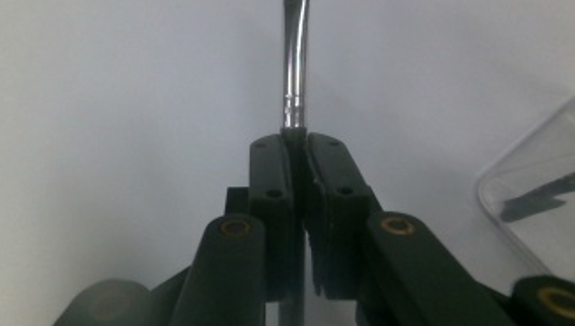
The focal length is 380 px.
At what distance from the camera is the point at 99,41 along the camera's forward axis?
0.496 feet

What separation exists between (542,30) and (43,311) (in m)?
0.21

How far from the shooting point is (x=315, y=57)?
14.7 cm

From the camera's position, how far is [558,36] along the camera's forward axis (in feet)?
0.48

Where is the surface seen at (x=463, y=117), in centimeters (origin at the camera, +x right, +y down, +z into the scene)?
(6.3, -1.7, 14.1)

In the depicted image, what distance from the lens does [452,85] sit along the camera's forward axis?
0.14 meters

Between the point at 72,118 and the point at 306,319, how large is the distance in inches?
4.55

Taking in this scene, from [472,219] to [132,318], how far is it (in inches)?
4.66

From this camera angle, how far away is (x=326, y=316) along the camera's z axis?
0.422 feet

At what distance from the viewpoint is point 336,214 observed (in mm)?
75

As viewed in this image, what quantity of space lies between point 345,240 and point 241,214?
21 mm

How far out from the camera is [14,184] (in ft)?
0.47

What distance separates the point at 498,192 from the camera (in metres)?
0.14

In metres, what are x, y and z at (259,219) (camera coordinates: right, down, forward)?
(-0.006, 0.011, 0.075)
